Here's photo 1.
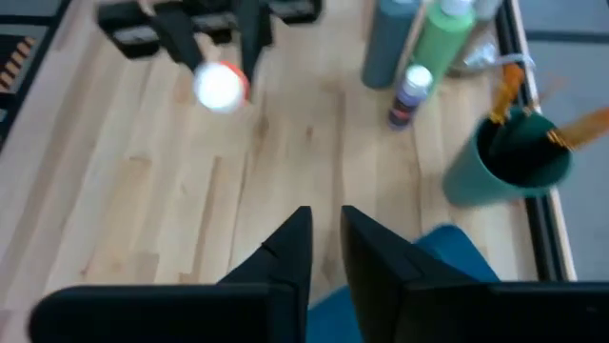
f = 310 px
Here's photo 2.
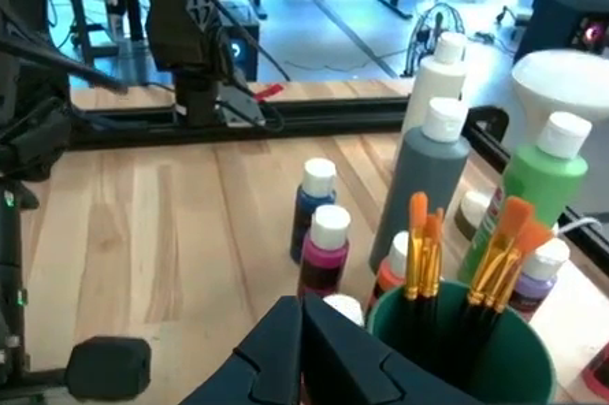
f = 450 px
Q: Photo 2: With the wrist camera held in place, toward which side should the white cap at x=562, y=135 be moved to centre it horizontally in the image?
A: left
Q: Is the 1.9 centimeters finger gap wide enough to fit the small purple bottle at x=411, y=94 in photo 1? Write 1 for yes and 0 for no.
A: 0
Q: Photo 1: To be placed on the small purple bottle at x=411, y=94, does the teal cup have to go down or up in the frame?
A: up
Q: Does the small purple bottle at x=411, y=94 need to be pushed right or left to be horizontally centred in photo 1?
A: left
